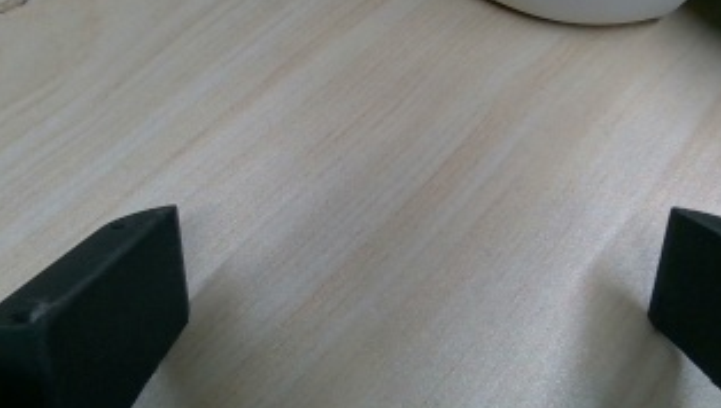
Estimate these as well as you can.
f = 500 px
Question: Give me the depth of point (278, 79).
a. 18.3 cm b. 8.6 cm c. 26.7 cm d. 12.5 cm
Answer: d

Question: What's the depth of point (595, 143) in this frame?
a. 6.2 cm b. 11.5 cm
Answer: b

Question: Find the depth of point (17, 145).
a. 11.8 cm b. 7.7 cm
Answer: a

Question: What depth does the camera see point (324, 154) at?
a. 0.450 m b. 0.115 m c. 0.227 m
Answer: b

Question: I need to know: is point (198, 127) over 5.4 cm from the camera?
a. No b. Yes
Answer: b

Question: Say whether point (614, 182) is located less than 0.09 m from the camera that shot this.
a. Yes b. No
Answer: b

